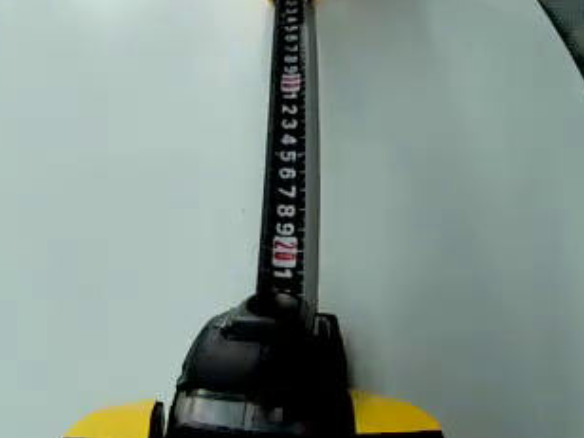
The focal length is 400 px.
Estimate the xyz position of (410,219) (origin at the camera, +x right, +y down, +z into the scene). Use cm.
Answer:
(5.9, 0.0, 19.5)

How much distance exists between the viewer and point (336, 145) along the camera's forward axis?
8.54 inches

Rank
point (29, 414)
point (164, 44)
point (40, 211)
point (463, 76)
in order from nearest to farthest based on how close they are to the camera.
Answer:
point (29, 414) → point (40, 211) → point (463, 76) → point (164, 44)

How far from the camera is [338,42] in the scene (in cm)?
25.4

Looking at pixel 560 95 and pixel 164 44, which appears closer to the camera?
pixel 560 95

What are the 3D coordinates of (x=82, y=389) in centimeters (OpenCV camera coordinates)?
(-10.1, 8.5, 16.7)

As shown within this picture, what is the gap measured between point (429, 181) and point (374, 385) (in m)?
0.107

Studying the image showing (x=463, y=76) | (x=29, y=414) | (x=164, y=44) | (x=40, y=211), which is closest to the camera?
(x=29, y=414)

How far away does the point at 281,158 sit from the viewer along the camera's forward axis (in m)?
0.207

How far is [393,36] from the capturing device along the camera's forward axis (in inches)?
10.03

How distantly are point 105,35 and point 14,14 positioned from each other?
0.590 ft

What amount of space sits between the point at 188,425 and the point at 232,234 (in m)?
0.125

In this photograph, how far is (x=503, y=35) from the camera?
253 mm

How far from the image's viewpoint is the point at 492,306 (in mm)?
173

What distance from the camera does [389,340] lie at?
17.1 cm

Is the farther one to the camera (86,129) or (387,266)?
(86,129)

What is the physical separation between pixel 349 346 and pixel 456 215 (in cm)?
8.5

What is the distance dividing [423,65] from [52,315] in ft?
0.881

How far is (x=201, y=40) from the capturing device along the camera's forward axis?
265 mm

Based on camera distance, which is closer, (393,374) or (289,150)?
(393,374)

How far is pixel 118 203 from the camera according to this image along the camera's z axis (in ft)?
0.691

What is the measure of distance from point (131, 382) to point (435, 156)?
193 millimetres

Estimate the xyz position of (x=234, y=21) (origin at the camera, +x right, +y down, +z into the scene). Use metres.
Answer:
(-0.042, -0.146, 0.273)
